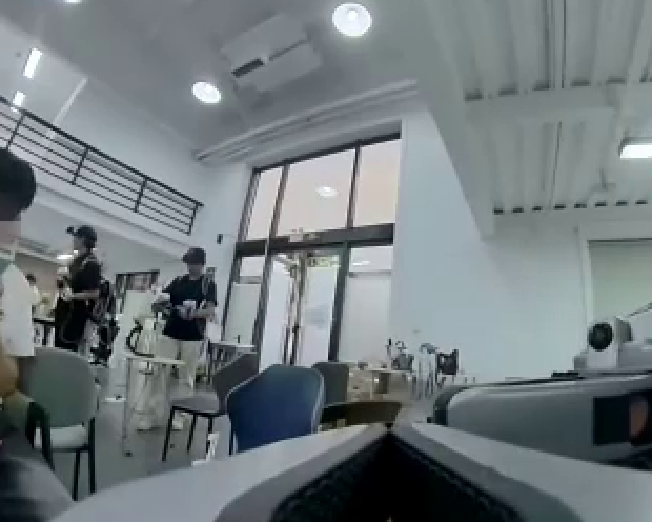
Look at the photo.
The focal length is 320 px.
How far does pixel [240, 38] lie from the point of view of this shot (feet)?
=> 14.3 feet
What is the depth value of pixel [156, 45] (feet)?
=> 15.5 feet
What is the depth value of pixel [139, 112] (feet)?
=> 18.4 feet
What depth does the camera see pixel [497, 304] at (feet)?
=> 10.5 feet
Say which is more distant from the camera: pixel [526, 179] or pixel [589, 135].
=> pixel [526, 179]
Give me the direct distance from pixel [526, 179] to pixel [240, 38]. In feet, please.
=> 15.0 feet
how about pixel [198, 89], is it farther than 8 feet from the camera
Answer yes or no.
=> yes
